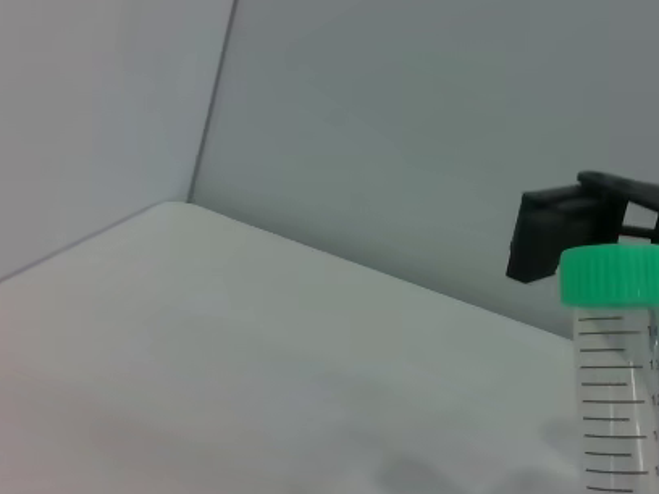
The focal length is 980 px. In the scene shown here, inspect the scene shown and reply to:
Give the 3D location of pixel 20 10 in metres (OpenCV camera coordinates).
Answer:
(-0.167, -0.129, 0.548)

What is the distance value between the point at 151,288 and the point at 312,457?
195 mm

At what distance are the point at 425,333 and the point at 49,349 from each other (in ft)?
0.91

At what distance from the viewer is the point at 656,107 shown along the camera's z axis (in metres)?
0.74

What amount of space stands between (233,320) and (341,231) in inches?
7.87

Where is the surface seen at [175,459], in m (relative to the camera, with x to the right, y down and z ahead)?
(-0.077, 0.107, 0.504)

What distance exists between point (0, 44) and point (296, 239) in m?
0.35

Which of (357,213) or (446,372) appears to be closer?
(446,372)

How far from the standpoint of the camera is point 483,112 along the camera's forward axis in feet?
2.55

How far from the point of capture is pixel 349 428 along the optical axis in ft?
1.89

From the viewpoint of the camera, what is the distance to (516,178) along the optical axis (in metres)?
0.78

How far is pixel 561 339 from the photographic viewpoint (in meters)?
0.79

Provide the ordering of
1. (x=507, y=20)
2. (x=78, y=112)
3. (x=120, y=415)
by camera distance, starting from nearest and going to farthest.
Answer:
(x=120, y=415) → (x=78, y=112) → (x=507, y=20)

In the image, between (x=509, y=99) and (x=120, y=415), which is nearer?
(x=120, y=415)

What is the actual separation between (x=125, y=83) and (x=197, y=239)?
0.14 metres

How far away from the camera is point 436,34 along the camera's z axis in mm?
771

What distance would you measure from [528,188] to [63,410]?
41.9 cm

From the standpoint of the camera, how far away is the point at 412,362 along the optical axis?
677 millimetres

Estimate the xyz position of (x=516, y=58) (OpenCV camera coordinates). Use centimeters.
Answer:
(14.5, -14.7, 75.9)

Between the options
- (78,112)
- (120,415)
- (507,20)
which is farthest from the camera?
(507,20)

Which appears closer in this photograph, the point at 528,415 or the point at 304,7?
the point at 528,415

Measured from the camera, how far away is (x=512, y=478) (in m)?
0.57

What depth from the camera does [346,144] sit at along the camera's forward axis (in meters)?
0.81
